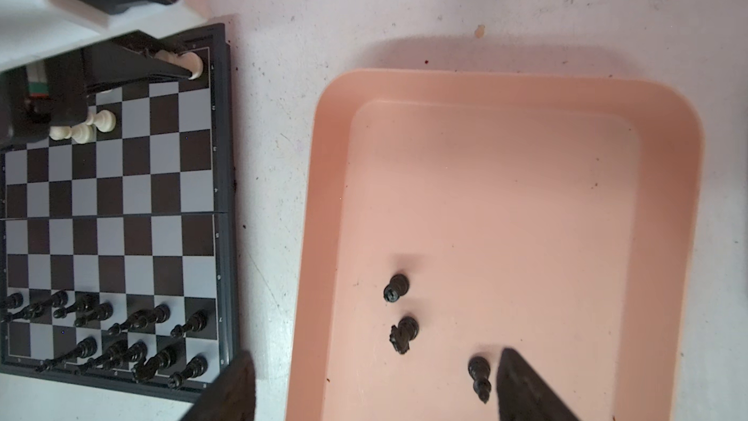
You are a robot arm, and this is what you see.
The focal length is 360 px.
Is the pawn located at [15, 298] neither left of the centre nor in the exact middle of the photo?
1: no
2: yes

1

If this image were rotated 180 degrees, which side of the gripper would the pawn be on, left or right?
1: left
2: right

2

